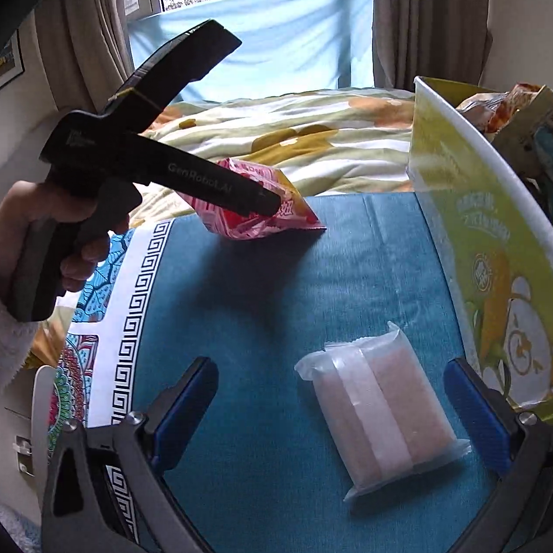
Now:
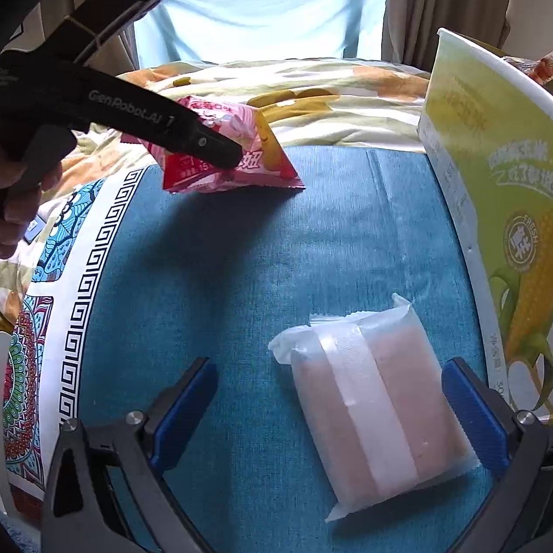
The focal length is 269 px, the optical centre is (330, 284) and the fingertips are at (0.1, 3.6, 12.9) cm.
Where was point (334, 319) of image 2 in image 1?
[343, 344]
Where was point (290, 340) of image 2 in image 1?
[310, 362]
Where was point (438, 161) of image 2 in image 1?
[423, 201]
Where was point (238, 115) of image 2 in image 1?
[267, 176]
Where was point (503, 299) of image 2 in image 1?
[475, 319]
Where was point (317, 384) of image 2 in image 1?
[332, 393]
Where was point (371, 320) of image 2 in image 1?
[370, 343]
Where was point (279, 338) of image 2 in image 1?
[302, 361]
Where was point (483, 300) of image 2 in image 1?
[462, 320]
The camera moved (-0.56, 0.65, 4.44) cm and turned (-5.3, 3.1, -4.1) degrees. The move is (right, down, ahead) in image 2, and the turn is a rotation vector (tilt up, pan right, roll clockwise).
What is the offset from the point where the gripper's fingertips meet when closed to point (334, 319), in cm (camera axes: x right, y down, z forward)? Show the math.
In image 1: (343, 344)
Lens distortion: small
Without the rotation = (343, 344) rotated by (5.3, -3.1, 4.1) degrees = (325, 319)
Shift in x = 325 - 334 = -9 px, too small to triangulate
Depth by eye ≈ 14.7 cm
Right of the camera = (x - centre x) × depth / focal length = (334 - 330) × 14.7 / 269 = 0.2 cm
Down from the camera = (y - centre y) × depth / focal length = (319 - 284) × 14.7 / 269 = 1.9 cm
From the fingertips = (right, down, depth) - fingertips = (0.2, 1.9, 14.7) - (0.1, 3.6, 12.9) = (0.1, -1.7, 1.8) cm
Between the fingers? no
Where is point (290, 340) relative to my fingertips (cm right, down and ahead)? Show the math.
In image 1: (310, 362)
Lens distortion: small
Without the rotation = (310, 362) rotated by (5.3, -3.1, 4.1) degrees = (291, 334)
Shift in y = 334 - 340 = -6 px, too small to triangulate
Depth by eye ≈ 12.3 cm
Right of the camera = (x - centre x) × depth / focal length = (290 - 330) × 12.3 / 269 = -1.8 cm
Down from the camera = (y - centre y) × depth / focal length = (340 - 284) × 12.3 / 269 = 2.6 cm
From the fingertips = (right, down, depth) - fingertips = (-1.8, 2.6, 12.3) - (0.1, 3.6, 12.9) = (-1.9, -1.0, -0.6) cm
Between the fingers? maybe
